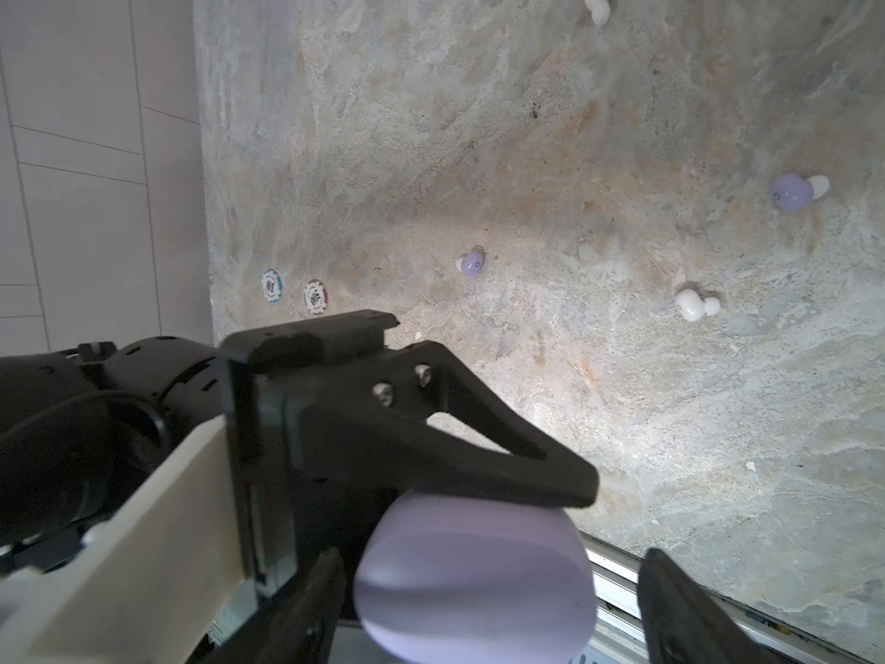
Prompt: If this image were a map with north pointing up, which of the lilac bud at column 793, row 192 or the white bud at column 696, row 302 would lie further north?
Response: The lilac bud

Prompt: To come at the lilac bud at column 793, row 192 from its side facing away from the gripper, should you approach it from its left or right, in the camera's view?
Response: Right

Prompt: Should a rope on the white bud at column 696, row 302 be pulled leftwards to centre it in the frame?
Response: Yes

